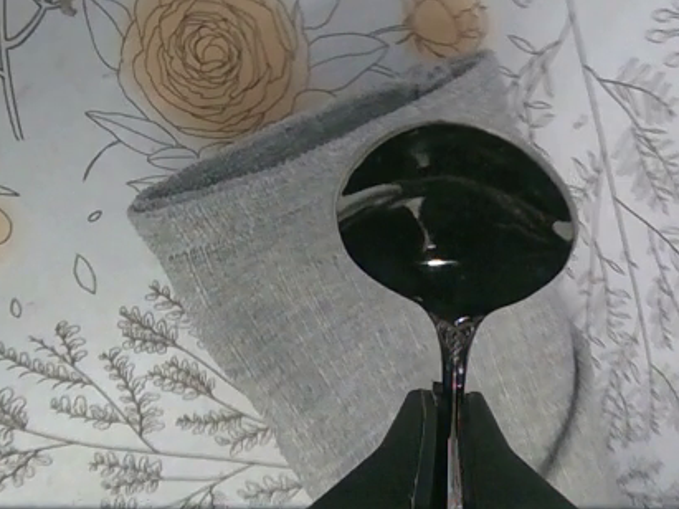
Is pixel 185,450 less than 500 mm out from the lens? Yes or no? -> yes
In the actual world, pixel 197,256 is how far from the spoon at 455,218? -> 69 mm
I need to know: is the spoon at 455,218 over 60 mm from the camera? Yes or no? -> yes
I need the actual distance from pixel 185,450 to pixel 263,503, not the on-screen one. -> 30 mm
